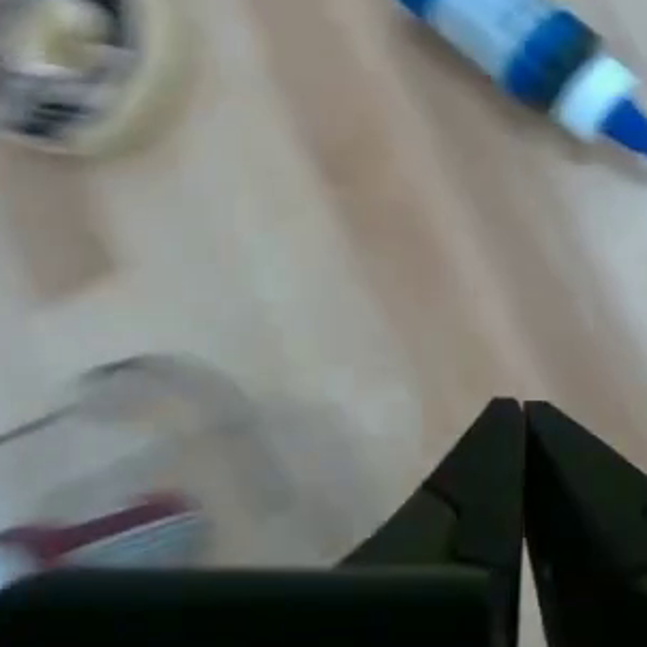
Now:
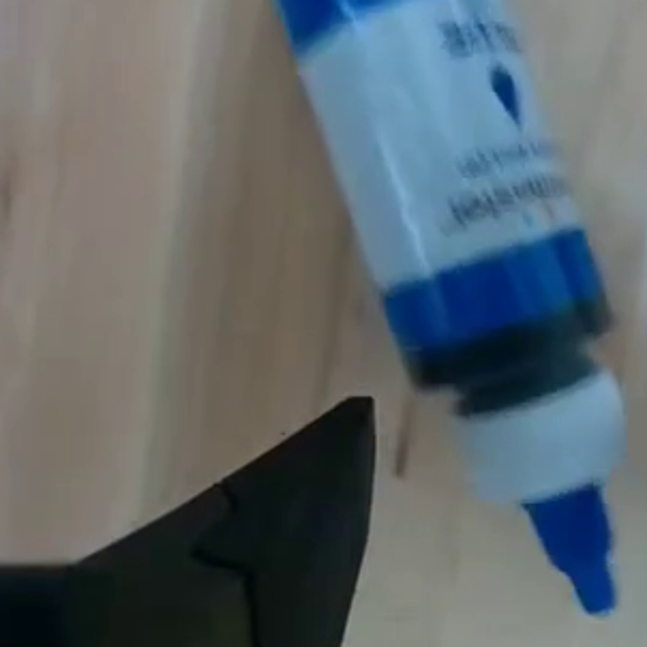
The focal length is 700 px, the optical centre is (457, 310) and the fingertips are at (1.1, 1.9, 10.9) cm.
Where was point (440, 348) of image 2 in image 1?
[534, 72]
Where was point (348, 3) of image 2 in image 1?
out of view
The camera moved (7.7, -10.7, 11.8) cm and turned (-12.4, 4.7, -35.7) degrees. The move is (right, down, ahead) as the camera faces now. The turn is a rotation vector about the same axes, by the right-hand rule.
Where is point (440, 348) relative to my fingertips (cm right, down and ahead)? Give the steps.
Same point in image 1: (534, 72)
Lens distortion: small
With the camera's turn undone = (534, 72) rotated by (12.4, -4.7, 35.7) degrees = (666, -15)
Parallax in y = -15 - 348 = -363 px
Pixels from centre = -15 - 310 = -325 px
Depth = (focal length * move down - pixels from centre * move ahead) / parallax = (700 * (-10.7) - (-325) * 11.8) / (-363) = (-7490 - (-3835)) / (-363) = -3655 / (-363) = 10.1 cm
Right of the camera = (x - centre x) * depth / focal length = (440 - 457) * 10.1 / 700 = -0.2 cm
Down from the camera = (y - centre y) * depth / focal length = (348 - 310) * 10.1 / 700 = 0.5 cm
Offset = (right, down, depth) - fingertips = (-0.2, 0.5, 10.1) - (1.1, 1.9, 10.9) = (-1.3, -1.4, -0.8) cm
Between the fingers? maybe
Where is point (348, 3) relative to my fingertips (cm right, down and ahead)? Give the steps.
Same point in image 1: out of view, so can't triangulate
Depth: about 9.4 cm
Right of the camera = (x - centre x) * depth / focal length = (348 - 457) * 9.4 / 700 = -1.5 cm
Down from the camera = (y - centre y) * depth / focal length = (3 - 310) * 9.4 / 700 = -4.1 cm
Offset = (right, down, depth) - fingertips = (-1.5, -4.1, 9.4) - (1.1, 1.9, 10.9) = (-2.6, -6.0, -1.5) cm
Between the fingers? no
